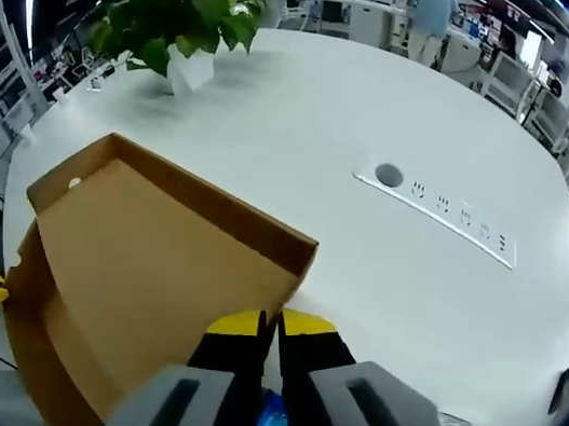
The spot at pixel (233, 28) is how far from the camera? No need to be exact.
298 mm
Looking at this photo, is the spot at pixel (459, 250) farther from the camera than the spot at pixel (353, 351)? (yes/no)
Yes
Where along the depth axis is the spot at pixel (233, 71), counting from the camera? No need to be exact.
459 mm
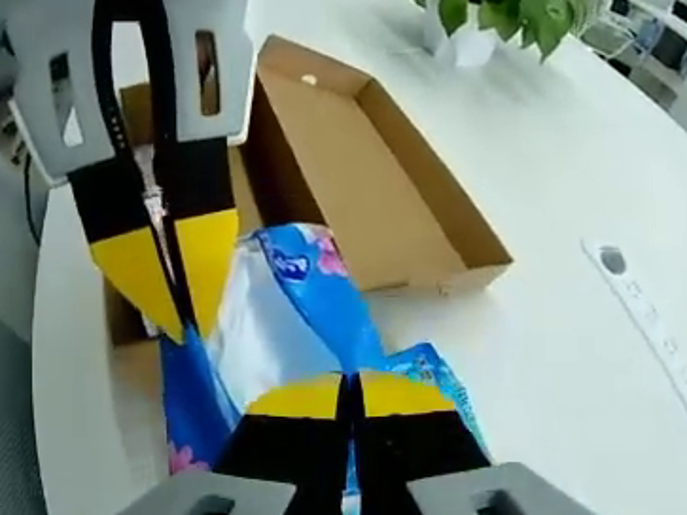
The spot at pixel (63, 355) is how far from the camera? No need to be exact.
271 mm
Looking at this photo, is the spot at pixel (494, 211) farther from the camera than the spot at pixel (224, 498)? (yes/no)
Yes
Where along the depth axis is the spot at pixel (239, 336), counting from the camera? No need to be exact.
146 mm
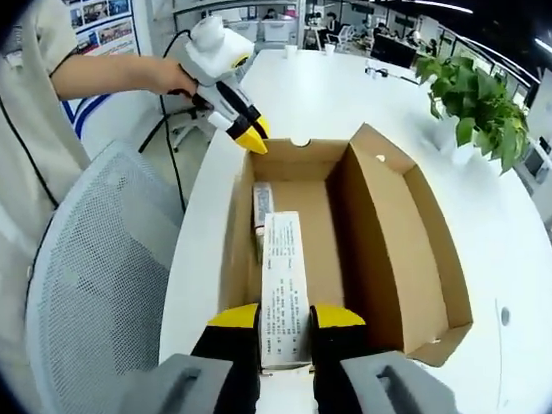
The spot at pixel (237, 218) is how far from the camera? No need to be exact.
220 mm
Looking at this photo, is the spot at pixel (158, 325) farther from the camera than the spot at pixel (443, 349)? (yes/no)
Yes
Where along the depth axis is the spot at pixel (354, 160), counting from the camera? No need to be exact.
279 mm
